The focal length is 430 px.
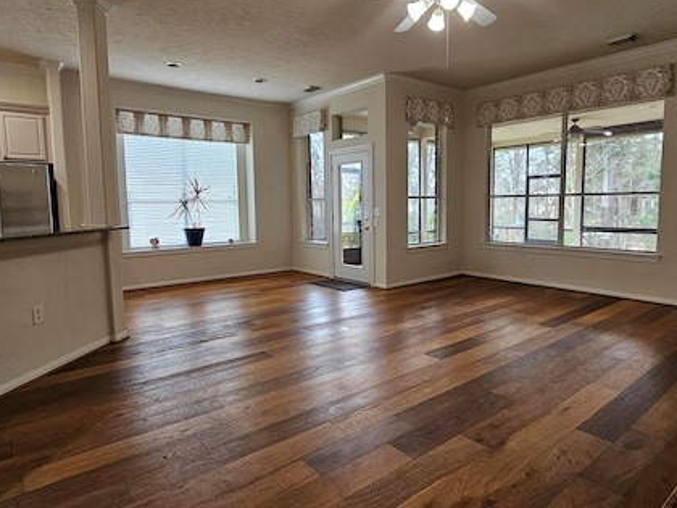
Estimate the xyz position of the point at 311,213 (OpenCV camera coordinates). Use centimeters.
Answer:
(-45, -71, 760)

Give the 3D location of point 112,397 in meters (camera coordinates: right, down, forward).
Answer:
(-1.44, 0.91, 2.87)

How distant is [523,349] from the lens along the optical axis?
353 centimetres

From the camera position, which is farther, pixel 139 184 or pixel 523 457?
pixel 139 184

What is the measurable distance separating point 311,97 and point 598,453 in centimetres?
629

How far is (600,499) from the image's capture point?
178 cm

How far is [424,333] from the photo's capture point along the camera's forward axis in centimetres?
404

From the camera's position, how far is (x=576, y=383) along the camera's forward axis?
2.88 metres

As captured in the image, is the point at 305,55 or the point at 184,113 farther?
the point at 184,113

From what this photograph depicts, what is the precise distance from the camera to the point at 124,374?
3238mm

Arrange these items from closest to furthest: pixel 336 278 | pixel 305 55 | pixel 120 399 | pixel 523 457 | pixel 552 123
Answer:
pixel 523 457
pixel 120 399
pixel 305 55
pixel 552 123
pixel 336 278

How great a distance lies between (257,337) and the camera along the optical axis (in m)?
4.02

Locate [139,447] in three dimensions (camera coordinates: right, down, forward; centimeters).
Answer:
(-100, 98, 227)

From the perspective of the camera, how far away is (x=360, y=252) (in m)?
6.61

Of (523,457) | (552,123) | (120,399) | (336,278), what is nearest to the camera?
(523,457)

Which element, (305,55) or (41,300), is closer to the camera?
(41,300)

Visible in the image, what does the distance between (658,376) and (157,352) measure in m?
3.78

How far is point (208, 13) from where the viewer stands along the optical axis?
389 cm

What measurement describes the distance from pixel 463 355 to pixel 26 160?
18.3 feet

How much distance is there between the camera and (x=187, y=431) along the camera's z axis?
7.92ft

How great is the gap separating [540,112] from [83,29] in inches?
209

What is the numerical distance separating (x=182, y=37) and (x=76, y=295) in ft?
8.99

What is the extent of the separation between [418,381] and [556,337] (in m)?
1.62
